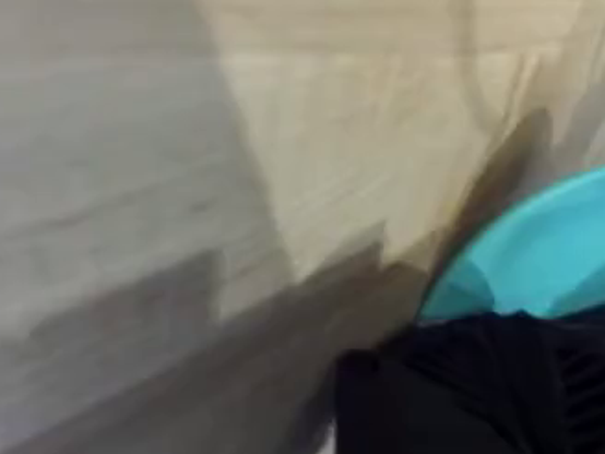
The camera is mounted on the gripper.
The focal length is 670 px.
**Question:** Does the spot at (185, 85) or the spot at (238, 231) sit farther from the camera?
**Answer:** the spot at (238, 231)

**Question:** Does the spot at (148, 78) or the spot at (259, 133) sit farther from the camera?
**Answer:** the spot at (259, 133)

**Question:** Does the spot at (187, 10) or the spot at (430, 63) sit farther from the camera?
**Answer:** the spot at (430, 63)

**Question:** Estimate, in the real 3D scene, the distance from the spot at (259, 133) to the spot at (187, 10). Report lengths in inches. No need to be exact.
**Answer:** approx. 1 inch

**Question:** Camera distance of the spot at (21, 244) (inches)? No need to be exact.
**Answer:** approx. 3 inches

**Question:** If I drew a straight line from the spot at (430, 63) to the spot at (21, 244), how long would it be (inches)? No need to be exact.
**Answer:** approx. 3 inches

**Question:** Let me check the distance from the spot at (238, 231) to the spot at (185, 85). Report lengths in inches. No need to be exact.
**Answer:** approx. 1 inch

